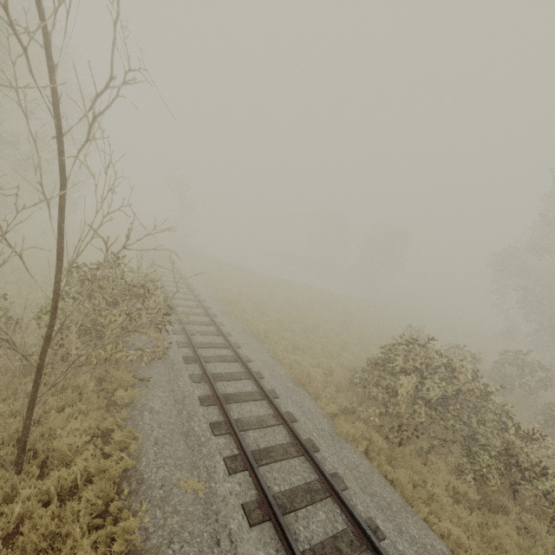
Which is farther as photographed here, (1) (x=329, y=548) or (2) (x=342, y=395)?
(2) (x=342, y=395)

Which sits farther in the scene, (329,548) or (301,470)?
(301,470)

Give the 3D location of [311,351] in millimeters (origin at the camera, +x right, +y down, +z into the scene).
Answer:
(1681, 3638, 13617)

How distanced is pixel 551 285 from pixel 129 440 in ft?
89.2

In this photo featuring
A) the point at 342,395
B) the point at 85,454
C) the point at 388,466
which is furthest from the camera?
the point at 342,395

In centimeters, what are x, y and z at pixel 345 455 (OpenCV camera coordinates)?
(182, 475, 740)

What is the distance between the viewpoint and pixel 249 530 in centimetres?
480

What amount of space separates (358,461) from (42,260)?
17.6 meters

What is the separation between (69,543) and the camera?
4.10 metres

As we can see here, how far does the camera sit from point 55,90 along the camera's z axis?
3744mm

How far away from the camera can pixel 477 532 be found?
6.43 meters

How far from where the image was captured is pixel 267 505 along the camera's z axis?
17.2 ft

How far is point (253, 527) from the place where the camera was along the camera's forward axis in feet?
15.9

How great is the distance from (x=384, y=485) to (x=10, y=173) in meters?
23.3

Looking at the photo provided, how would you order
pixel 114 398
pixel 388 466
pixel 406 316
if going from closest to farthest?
1. pixel 114 398
2. pixel 388 466
3. pixel 406 316

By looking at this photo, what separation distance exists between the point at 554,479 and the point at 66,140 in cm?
3090

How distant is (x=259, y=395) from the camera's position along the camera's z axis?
27.8ft

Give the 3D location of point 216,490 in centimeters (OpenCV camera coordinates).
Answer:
(-118, 411, 536)

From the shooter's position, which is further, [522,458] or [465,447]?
[465,447]

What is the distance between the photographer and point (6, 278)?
1159 centimetres

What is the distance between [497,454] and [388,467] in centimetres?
317

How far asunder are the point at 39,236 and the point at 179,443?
20.5 meters

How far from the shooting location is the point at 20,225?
66.5ft
